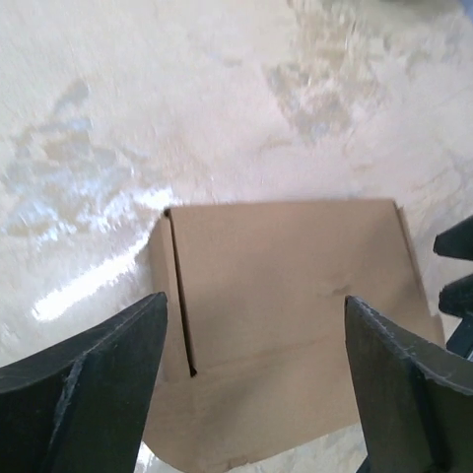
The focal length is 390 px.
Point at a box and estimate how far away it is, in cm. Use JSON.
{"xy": [256, 278], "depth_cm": 22.1}
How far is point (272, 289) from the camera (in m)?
0.223
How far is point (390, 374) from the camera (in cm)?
9.2
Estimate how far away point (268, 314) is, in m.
0.218
